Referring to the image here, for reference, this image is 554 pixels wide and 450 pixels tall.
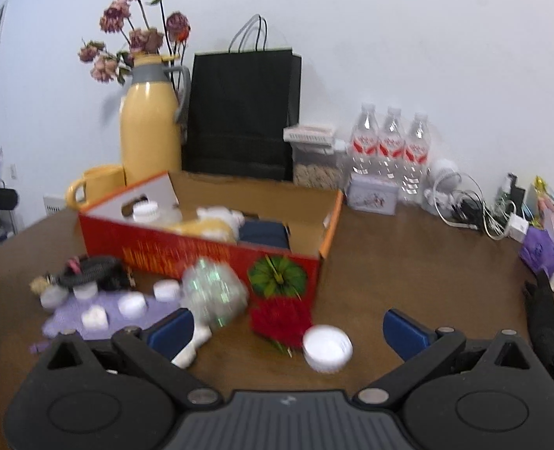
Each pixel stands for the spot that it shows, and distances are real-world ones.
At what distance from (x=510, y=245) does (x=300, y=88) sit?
606mm

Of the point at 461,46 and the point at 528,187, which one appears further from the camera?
the point at 528,187

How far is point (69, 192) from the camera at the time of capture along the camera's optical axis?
0.465 m

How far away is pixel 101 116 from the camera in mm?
847

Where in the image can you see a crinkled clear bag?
[214,296]

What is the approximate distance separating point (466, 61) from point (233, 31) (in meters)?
0.598

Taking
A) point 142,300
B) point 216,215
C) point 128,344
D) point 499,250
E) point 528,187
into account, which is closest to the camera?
point 128,344

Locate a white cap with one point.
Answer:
(327, 346)

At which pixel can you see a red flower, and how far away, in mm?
[281, 318], 243 mm

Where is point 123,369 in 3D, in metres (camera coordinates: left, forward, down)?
(0.049, 0.074, 0.045)

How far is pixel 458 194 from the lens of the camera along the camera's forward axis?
1.986 feet

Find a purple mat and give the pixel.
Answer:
[119,324]

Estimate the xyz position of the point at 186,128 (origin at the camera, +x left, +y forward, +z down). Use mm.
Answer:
(225, 668, -241)

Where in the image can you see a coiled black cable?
(90, 270)

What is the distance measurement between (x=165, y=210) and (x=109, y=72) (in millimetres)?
453

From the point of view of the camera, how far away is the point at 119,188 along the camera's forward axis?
0.543 metres

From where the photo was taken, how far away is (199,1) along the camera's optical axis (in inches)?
24.66

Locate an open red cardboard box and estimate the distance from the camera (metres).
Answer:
[210, 253], 0.286 metres

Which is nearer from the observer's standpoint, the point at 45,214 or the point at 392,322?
the point at 392,322

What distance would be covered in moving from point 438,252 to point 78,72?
1273 mm

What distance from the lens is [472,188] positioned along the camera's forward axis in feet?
2.021

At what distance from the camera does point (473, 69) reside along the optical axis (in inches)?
20.31

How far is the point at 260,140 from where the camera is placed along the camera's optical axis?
2.040 ft
